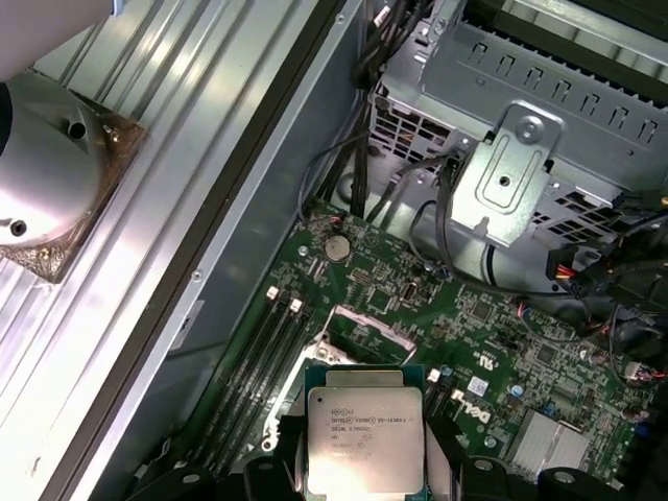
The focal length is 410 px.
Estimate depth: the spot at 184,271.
18 centimeters
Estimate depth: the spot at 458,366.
32 centimeters
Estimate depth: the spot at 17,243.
34 centimeters
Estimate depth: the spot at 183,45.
38 centimeters
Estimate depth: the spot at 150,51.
38 centimeters
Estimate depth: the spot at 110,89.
38 centimeters
